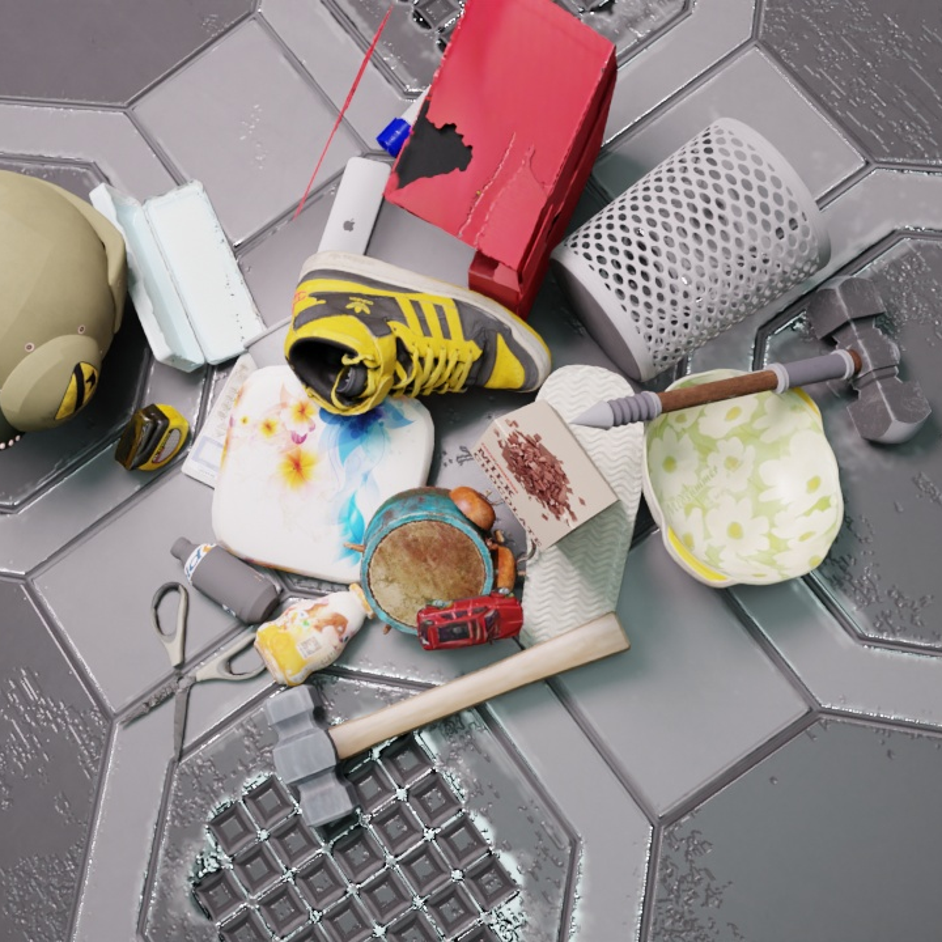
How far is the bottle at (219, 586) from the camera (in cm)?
111.4
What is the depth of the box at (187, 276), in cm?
116.8
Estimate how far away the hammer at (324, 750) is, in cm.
104.1
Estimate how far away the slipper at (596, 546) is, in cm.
106.4
